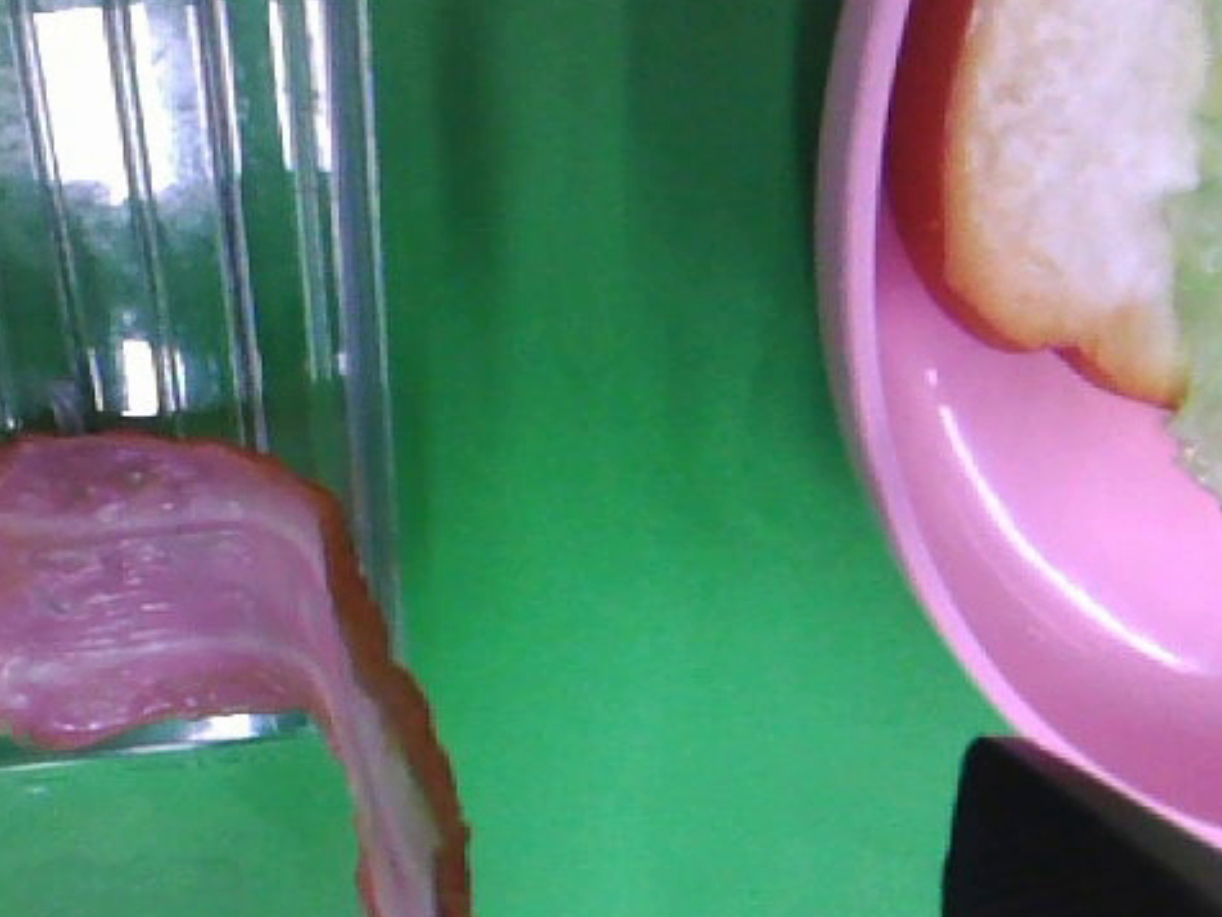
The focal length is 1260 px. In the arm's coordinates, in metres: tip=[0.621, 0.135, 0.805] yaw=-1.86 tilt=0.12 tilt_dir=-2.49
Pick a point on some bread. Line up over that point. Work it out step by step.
Bread: at (1051, 57)
Going straight down, the gripper lands at: (438, 836)
Offset right in the picture ≈ 0.076 m
Offset up in the picture ≈ 0.065 m
Picture right, in the arm's axes = (cos(yaw), sin(yaw)) = (cos(-1.86), sin(-1.86)) = (-0.285, -0.958)
Picture up, in the arm's axes = (-sin(yaw), cos(yaw)) = (0.958, -0.285)
Move = offset right · picture right + offset up · picture up = 0.076 · (-0.285, -0.958) + 0.065 · (0.958, -0.285) = (0.041, -0.091) m
Target = tip + move = (0.621, 0.135) + (0.041, -0.091) = (0.662, 0.044) m
Length of the move = √(0.041² + (-0.091)²) = 0.100 m
Lined up before the move (within 0.02 m)? 0.100 ≥ 0.02, so no
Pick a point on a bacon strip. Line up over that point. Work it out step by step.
Bacon strip: at (139, 579)
Going straight down, the gripper lands at: (438, 836)
Offset right in the picture ≈ -0.035 m
Offset up in the picture ≈ -0.007 m, ignoring height (the point only appears above the landing spot because of the viewpoint)
Picture right, in the arm's axes = (cos(yaw), sin(yaw)) = (cos(-1.86), sin(-1.86)) = (-0.285, -0.958)
Picture up, in the arm's axes = (-sin(yaw), cos(yaw)) = (0.958, -0.285)
Move = offset right · picture right + offset up · picture up = -0.035 · (-0.285, -0.958) + (-0.007) · (0.958, -0.285) = (0.003, 0.036) m
Target = tip + move = (0.621, 0.135) + (0.003, 0.036) = (0.624, 0.171) m
Length of the move = √(0.003² + 0.036²) = 0.036 m
Lined up before the move (within 0.02 m)? 0.036 ≥ 0.02, so no
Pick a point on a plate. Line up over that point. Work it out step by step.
Plate: at (1079, 574)
Going straight down, the gripper lands at: (438, 836)
Offset right in the picture ≈ 0.104 m
Offset up in the picture ≈ -0.009 m, ignoring height (the point only appears above the landing spot because of the viewpoint)
Picture right, in the arm's axes = (cos(yaw), sin(yaw)) = (cos(-1.86), sin(-1.86)) = (-0.285, -0.958)
Picture up, in the arm's axes = (-sin(yaw), cos(yaw)) = (0.958, -0.285)
Move = offset right · picture right + offset up · picture up = 0.104 · (-0.285, -0.958) + (-0.009) · (0.958, -0.285) = (-0.038, -0.097) m
Target = tip + move = (0.621, 0.135) + (-0.038, -0.097) = (0.583, 0.038) m
Length of the move = √((-0.038)² + (-0.097)²) = 0.104 m
Lined up before the move (within 0.02 m)? 0.104 ≥ 0.02, so no
